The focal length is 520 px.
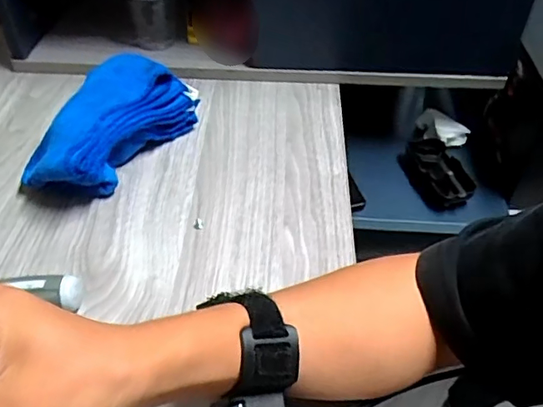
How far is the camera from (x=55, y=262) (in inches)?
17.41

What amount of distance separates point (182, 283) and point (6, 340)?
210 millimetres

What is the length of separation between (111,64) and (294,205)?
242 mm

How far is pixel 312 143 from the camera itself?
0.551 meters

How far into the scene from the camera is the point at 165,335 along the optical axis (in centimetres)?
26.7

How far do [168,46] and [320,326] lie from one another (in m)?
0.471

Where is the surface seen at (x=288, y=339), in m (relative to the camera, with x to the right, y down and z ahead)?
(0.009, 0.076, 0.293)

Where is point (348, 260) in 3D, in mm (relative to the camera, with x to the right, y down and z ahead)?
(66, 49, 447)

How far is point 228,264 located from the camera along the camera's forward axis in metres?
0.438

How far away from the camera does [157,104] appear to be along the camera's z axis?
51.9 cm

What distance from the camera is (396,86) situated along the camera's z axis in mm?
634

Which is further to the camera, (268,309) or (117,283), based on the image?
(117,283)

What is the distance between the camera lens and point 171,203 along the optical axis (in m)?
0.486

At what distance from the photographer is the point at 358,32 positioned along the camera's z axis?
736 mm

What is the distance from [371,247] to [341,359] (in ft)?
0.991

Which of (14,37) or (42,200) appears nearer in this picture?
(42,200)

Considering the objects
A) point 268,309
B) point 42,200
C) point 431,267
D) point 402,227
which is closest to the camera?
point 268,309

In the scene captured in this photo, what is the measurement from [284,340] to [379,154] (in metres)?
0.441

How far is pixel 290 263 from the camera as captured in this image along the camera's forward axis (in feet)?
1.450

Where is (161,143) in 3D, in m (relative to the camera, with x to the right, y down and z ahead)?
(-0.114, -0.063, 0.542)

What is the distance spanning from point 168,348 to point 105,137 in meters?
0.267

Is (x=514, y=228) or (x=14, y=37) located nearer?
(x=514, y=228)

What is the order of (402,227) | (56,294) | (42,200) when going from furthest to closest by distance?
(402,227) → (42,200) → (56,294)
